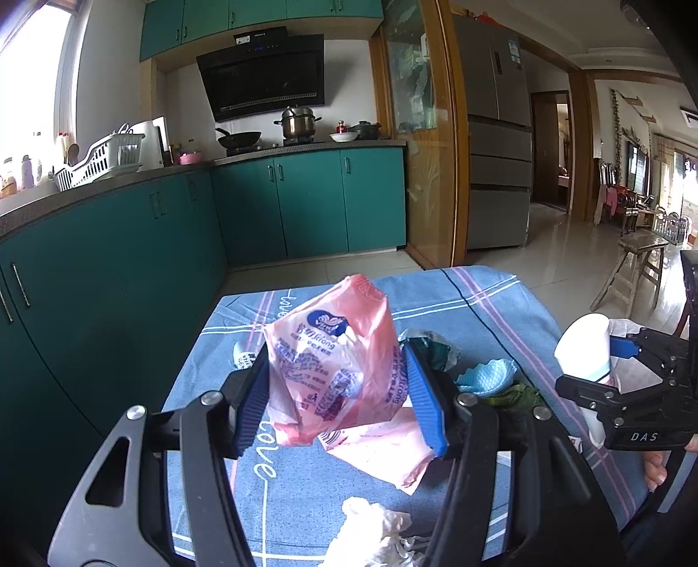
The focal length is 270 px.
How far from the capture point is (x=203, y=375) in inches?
11.60

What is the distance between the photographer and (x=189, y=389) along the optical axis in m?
0.271

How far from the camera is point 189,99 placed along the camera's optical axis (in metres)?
1.599

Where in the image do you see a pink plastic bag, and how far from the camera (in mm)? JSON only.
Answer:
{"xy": [332, 362], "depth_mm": 100}

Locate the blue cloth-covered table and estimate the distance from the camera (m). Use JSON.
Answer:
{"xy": [471, 305], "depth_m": 0.383}

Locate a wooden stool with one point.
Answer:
[633, 266]

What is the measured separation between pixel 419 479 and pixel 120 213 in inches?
38.00

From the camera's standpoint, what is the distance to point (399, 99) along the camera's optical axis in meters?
1.518

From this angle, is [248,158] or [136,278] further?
[248,158]

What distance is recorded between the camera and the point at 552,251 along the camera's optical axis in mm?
1755

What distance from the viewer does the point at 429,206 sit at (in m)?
1.456

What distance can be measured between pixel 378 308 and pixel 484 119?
194.5cm

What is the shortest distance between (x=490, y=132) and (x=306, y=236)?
1496mm

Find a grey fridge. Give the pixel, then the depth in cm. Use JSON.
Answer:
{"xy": [497, 131], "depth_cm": 141.3}

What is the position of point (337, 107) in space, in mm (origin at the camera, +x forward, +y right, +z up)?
(1842, -4, 1396)

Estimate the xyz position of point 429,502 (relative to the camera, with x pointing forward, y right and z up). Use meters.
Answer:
(0.146, 0.071, -0.173)

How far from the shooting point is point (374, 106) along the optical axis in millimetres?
1877

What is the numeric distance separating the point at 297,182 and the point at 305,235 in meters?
0.357

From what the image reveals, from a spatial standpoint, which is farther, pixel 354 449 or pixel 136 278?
pixel 136 278

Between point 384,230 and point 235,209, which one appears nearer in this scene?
point 235,209

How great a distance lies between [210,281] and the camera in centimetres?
140.3
